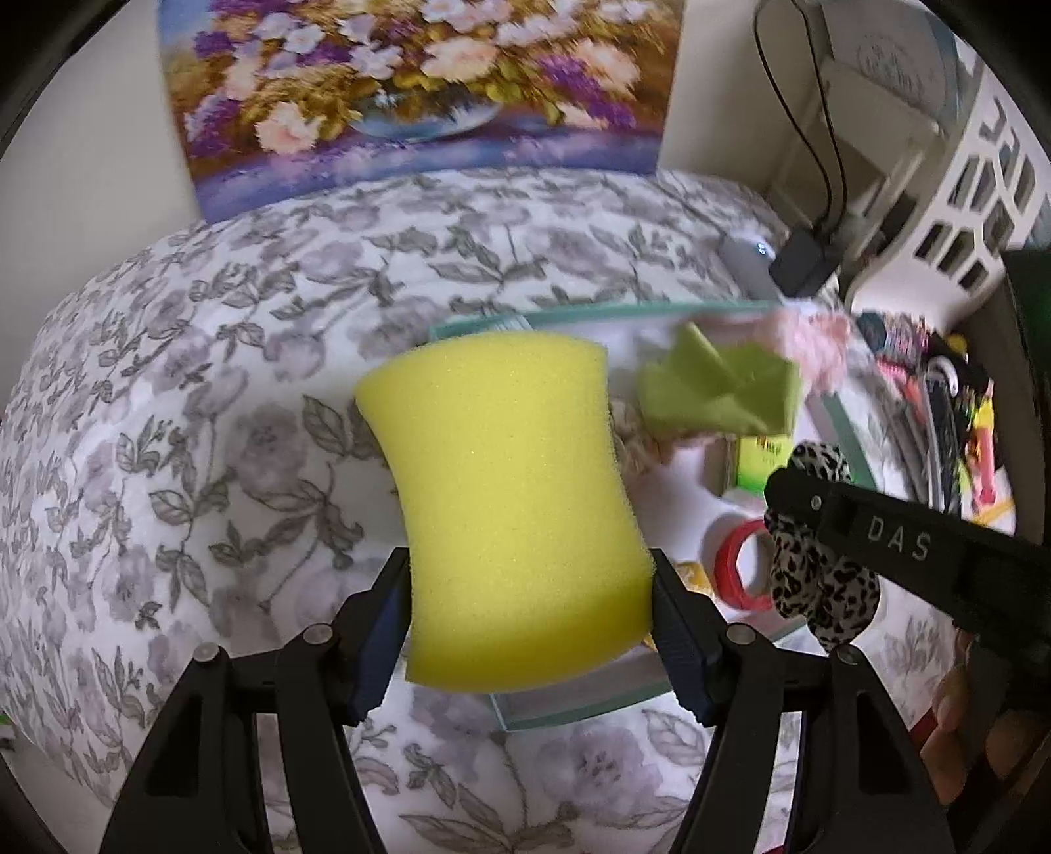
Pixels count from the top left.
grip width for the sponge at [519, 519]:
6.2 centimetres
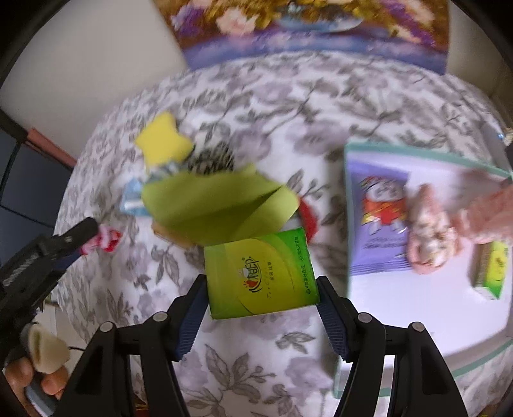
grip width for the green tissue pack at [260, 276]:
6.0 centimetres
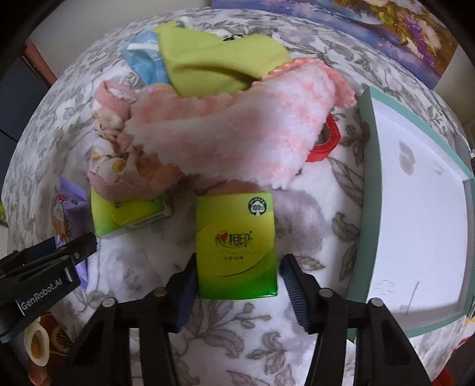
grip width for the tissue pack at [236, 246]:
4.5 centimetres
